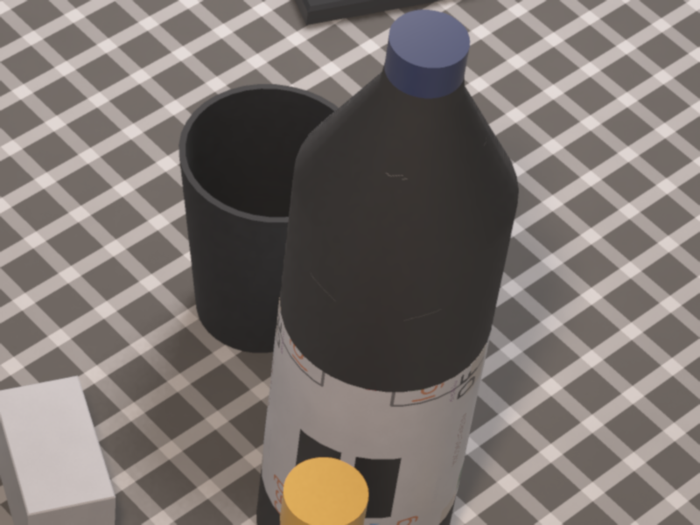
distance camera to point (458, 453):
1.107 meters
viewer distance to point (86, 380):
1.223 meters
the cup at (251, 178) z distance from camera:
1.240 meters
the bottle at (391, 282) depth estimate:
0.987 meters
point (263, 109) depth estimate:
1.212 meters
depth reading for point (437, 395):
1.050 meters
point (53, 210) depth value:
1.289 meters
